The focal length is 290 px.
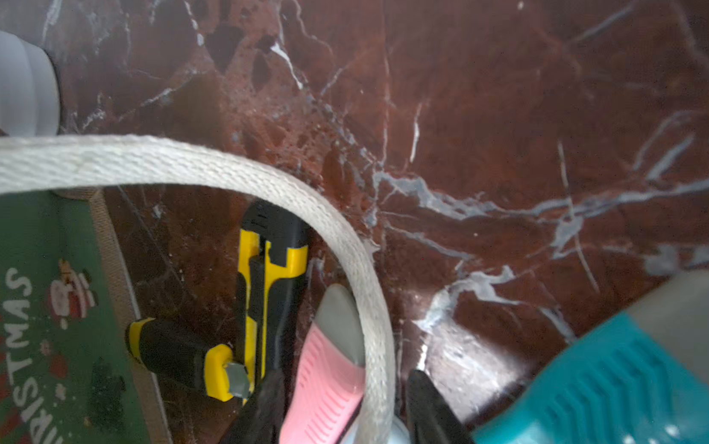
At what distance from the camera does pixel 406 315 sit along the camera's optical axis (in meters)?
0.124

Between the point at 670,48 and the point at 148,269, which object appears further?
the point at 148,269

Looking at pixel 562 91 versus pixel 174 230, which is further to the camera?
pixel 174 230

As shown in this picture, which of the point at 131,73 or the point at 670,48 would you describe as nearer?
the point at 670,48

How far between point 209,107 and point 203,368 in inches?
5.65

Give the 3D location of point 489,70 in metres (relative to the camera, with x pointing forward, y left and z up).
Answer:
(0.096, -0.044, 0.047)

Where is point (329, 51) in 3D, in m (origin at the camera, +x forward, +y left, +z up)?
(0.123, 0.011, 0.069)

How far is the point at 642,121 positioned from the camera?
8.1 cm

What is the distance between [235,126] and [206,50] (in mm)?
47

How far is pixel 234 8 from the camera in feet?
0.479

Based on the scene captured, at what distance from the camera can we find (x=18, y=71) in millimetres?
247

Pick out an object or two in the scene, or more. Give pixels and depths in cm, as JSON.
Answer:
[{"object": "black-and-yellow knife", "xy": [270, 279], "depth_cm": 13.6}, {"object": "pink art knife", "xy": [327, 386], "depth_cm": 13.2}, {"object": "teal knife", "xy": [630, 394], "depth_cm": 8.0}]

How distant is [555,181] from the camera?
0.093 metres

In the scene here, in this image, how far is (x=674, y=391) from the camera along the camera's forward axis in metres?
0.076

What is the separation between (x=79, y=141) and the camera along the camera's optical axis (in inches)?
3.57

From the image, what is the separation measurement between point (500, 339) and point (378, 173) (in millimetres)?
74

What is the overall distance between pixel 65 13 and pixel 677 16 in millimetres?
401

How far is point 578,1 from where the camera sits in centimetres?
8.4
